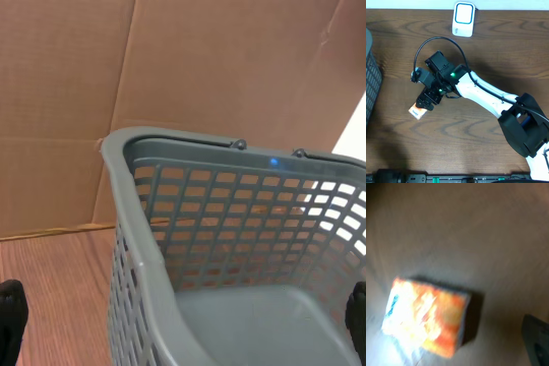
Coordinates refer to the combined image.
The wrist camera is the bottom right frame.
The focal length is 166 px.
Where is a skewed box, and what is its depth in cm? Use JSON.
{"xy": [428, 316], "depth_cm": 14.1}
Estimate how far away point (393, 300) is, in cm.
15.7
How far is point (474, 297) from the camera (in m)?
0.159
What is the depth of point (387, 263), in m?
0.202
